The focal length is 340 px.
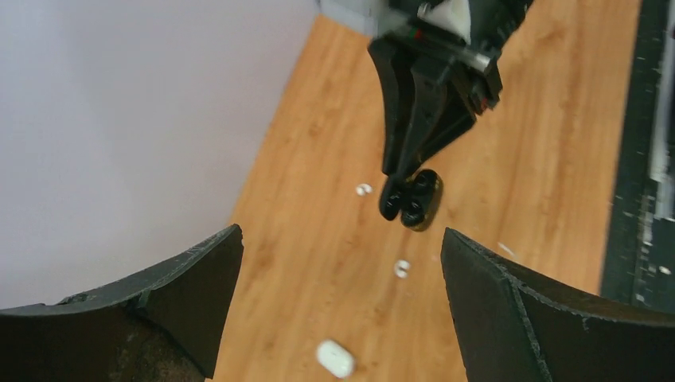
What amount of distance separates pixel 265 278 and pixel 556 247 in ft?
1.663

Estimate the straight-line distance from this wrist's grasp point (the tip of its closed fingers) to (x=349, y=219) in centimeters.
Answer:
49.7

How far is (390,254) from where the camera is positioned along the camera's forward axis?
579mm

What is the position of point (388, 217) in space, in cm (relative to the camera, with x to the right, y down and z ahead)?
(3.8, 2.0, 29.2)

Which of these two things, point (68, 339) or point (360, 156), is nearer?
point (68, 339)

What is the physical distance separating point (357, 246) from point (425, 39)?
1.499ft

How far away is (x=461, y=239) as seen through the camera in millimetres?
128

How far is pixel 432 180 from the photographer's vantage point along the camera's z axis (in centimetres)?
28.7

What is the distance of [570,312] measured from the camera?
67 millimetres

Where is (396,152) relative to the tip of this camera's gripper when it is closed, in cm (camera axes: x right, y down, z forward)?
(4.4, -5.2, 13.1)

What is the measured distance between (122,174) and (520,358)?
0.686 m

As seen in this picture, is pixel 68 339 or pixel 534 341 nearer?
pixel 68 339

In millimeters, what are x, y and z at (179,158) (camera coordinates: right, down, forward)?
(-331, -72, 692)

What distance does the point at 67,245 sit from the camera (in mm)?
555

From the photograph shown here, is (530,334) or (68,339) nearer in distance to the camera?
(68,339)

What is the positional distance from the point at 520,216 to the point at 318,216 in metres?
0.355

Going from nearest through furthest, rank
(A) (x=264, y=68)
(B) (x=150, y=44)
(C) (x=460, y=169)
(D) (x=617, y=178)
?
(D) (x=617, y=178)
(C) (x=460, y=169)
(B) (x=150, y=44)
(A) (x=264, y=68)

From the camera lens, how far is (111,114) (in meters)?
0.579

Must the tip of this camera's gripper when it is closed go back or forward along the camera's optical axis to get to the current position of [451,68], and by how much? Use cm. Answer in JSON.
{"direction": "forward", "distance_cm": 4.2}

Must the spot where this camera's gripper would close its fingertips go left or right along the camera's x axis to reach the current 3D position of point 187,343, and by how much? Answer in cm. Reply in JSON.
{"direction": "left", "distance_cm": 4.3}

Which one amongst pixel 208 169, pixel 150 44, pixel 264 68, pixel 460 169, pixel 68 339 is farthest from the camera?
pixel 264 68

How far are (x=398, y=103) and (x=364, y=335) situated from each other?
1.385 ft

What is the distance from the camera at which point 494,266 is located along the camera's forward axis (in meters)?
0.101

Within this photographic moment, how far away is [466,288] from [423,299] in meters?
0.434

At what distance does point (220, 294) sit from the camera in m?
0.122

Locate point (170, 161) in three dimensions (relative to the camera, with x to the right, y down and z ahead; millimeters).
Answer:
(-341, -66, 676)

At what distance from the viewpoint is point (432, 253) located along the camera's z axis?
54.7 cm
